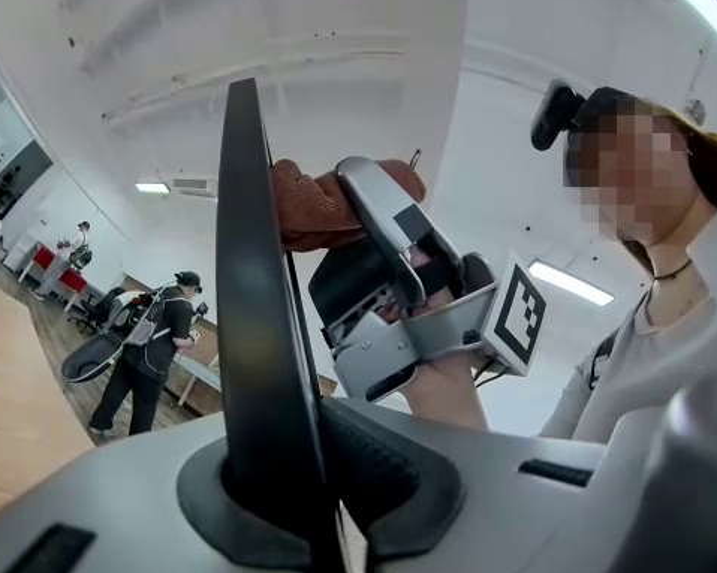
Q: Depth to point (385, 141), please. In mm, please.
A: About 2315mm.
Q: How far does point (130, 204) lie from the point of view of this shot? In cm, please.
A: About 373.9cm.
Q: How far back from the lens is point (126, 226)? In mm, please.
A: About 3737mm.
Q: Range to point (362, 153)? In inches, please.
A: About 98.9in.
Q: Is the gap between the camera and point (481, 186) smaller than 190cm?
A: No.
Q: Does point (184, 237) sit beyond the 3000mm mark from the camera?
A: Yes.
